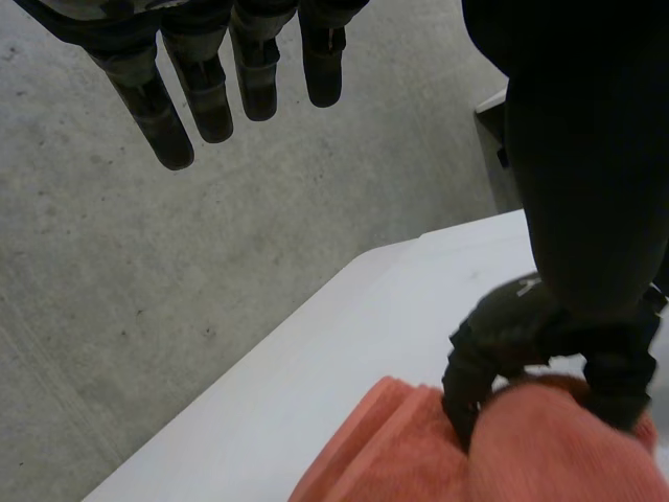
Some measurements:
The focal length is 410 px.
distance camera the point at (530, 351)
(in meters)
Approximately 0.232 m

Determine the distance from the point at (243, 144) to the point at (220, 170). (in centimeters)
Approximately 8.6 cm

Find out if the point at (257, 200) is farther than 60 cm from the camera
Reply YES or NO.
YES

